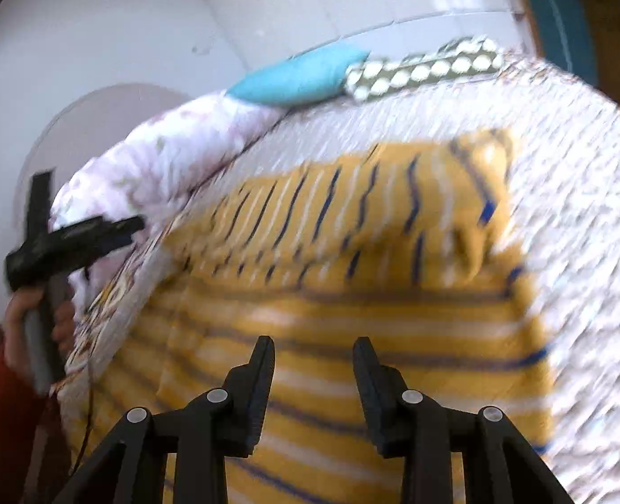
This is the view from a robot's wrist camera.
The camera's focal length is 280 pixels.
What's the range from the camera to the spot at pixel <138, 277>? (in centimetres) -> Looks like 42.2 cm.
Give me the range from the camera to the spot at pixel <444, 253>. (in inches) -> Around 6.3 in.
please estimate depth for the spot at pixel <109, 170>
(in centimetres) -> Depth: 49.4 cm.
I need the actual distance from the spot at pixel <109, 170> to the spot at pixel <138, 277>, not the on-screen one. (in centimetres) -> Around 29.5 cm.
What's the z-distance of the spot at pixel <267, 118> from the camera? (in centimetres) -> Its depth is about 81.5 cm.
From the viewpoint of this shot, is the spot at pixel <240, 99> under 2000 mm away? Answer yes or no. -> yes
